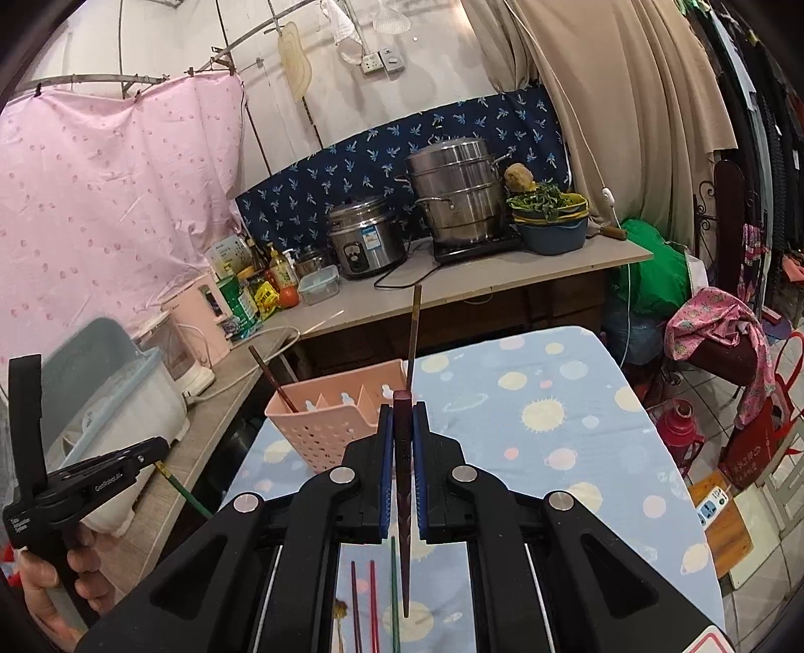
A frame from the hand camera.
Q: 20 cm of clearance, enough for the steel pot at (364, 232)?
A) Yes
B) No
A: B)
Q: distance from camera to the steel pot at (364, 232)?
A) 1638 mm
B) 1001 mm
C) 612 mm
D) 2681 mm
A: B)
